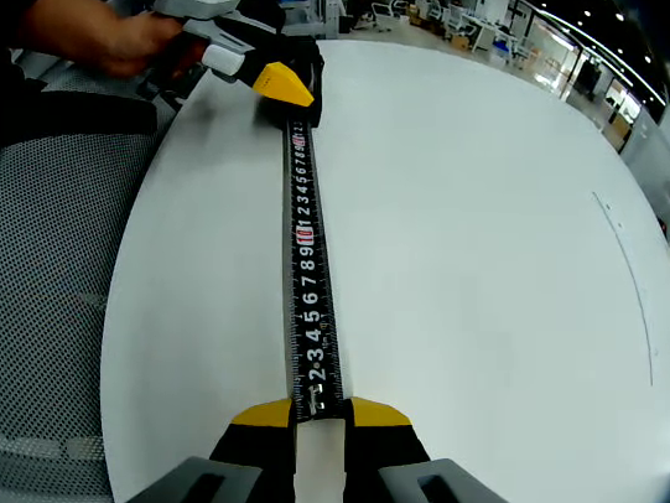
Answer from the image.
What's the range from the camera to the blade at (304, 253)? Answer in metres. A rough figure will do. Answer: 0.15 m
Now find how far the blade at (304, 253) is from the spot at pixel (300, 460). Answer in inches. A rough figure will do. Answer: 5 in
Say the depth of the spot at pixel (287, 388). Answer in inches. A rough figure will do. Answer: 5 in
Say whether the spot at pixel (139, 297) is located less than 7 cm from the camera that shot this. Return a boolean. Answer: False
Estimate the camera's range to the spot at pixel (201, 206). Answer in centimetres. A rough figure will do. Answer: 18 cm
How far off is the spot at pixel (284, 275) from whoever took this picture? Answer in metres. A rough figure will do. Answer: 0.15 m
